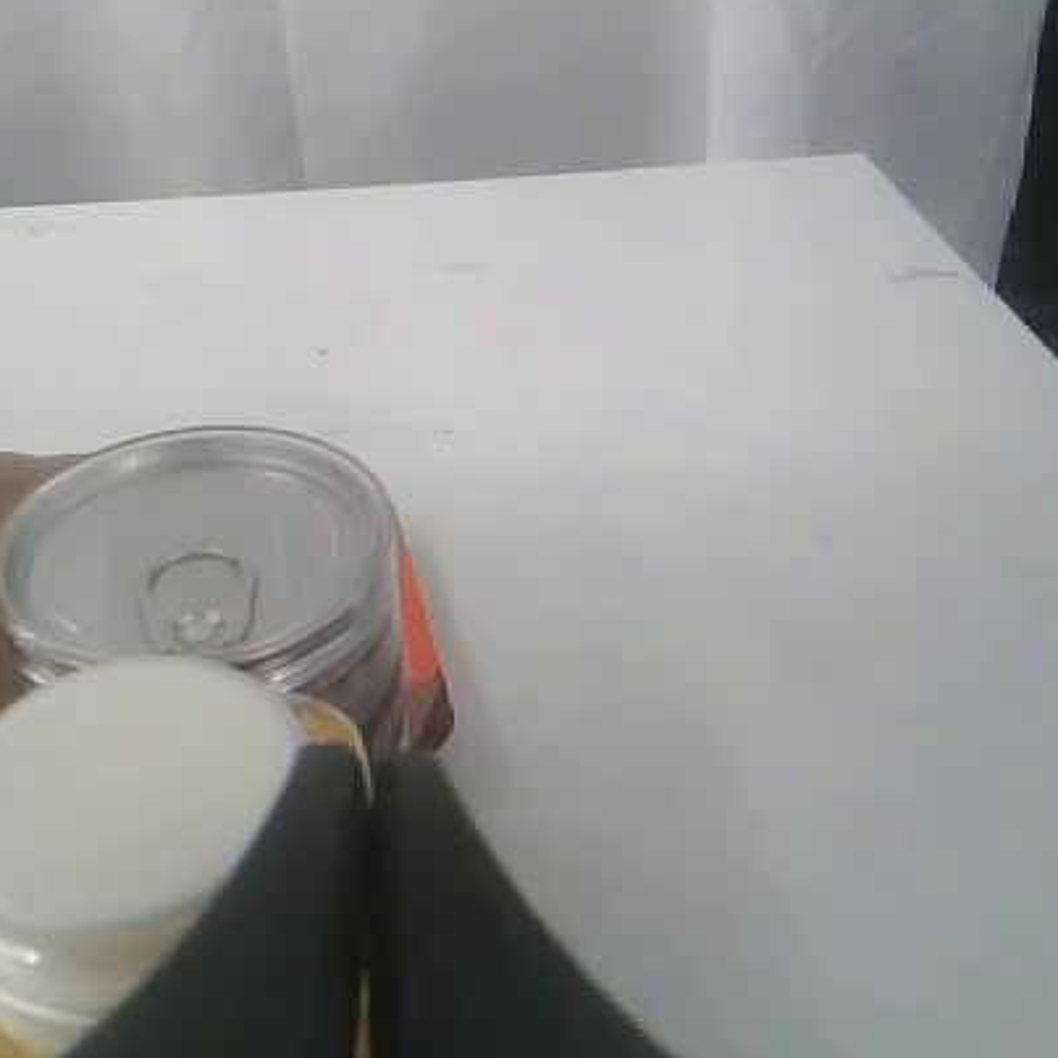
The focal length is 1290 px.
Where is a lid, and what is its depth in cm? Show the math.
Position in the image: (232, 544)
Opposite edges: (1, 529), (393, 571)
Apparent size = sqrt((393 - 1)**2 + (571 - 529)**2) = 394 px
Real size ~ 7.1 cm
Depth = focal length * real size / apparent size = 1290 * 7.1 / 394 = 23.2 cm
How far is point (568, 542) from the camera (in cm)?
41.7
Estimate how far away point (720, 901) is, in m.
0.297
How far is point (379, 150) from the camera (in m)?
0.776
